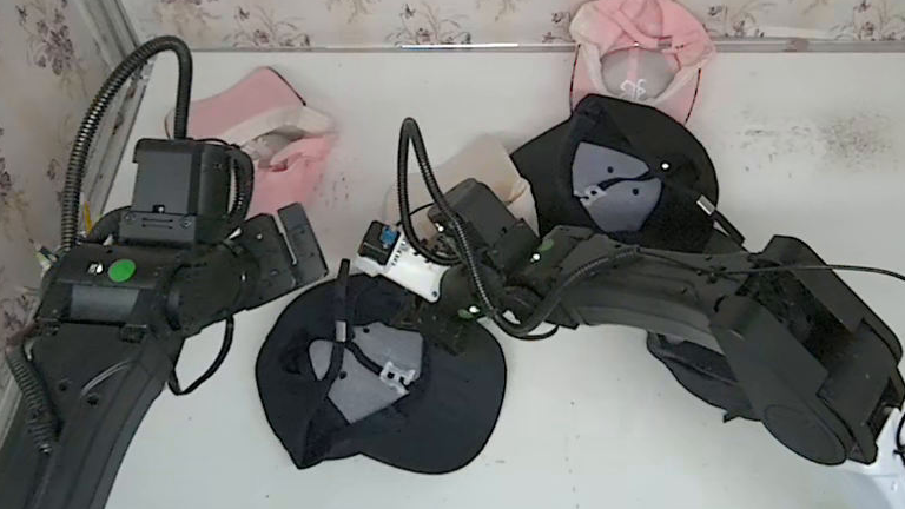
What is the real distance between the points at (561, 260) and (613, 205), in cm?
34.0
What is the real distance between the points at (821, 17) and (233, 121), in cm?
84.7
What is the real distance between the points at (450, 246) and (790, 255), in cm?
31.7
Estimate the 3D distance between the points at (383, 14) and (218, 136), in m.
0.287
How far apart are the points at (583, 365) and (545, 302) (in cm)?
24.1
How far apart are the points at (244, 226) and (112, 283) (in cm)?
18.5
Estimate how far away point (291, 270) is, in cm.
68.3
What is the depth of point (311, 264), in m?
0.701
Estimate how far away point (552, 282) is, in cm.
70.4
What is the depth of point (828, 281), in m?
0.579
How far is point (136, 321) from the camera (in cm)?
49.0
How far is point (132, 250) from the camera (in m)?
0.528
